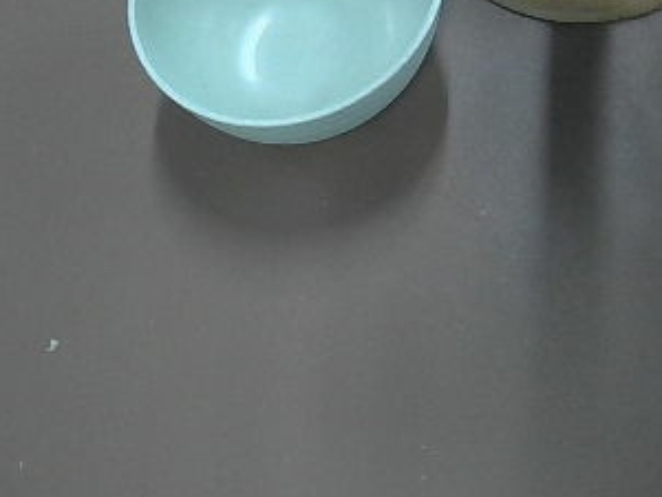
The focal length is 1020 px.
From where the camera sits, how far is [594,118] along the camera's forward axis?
17.02 inches

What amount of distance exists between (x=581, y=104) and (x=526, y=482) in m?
0.162

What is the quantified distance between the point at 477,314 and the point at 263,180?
11.5cm

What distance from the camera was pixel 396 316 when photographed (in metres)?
0.420

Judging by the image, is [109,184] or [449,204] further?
[109,184]

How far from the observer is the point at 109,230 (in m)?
0.464

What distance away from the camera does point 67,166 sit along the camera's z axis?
48.1 cm

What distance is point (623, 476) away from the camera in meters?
0.378

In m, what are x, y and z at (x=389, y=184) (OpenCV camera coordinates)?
(0.025, -0.028, 0.442)

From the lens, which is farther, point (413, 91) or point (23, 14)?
point (23, 14)

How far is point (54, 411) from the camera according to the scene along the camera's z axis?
43.8 cm

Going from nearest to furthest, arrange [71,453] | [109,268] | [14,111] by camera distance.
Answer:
[71,453], [109,268], [14,111]

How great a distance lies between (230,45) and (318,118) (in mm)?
89

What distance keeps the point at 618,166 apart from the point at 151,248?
205 mm

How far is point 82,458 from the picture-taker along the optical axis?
1.404 feet

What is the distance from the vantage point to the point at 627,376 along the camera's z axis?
0.391 meters

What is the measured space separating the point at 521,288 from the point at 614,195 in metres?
0.055

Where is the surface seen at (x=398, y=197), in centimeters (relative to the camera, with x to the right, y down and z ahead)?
(2.9, -2.2, 43.9)

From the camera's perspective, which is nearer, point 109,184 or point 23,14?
point 109,184

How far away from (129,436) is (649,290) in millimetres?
221

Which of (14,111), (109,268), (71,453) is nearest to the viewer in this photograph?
(71,453)

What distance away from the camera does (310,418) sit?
413 millimetres

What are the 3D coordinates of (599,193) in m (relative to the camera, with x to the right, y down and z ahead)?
(0.111, -0.023, 0.420)
